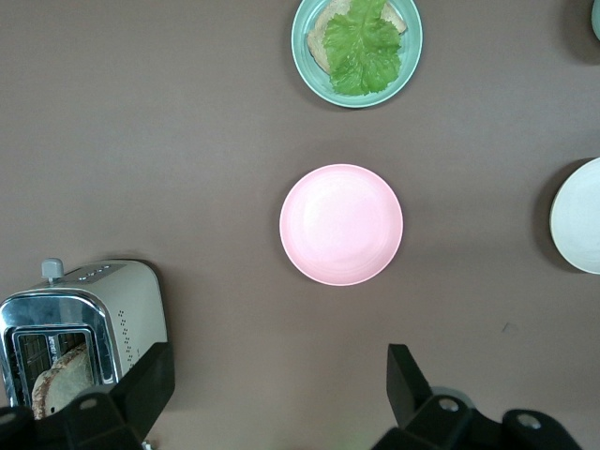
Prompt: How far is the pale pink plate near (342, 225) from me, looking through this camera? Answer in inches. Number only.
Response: 24.2

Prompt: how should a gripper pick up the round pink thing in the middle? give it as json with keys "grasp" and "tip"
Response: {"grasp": "pinch the rim from one side", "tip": "lift slowly and keep it level"}

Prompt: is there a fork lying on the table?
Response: no, there isn't

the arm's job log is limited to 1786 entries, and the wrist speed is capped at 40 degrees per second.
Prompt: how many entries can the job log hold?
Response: the job log can hold 1786 entries.

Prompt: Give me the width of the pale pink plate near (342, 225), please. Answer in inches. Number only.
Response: 8.0

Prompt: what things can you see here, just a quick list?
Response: toaster, bread, lettuce, plates, black gripper fingers

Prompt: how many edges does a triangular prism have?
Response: nine edges

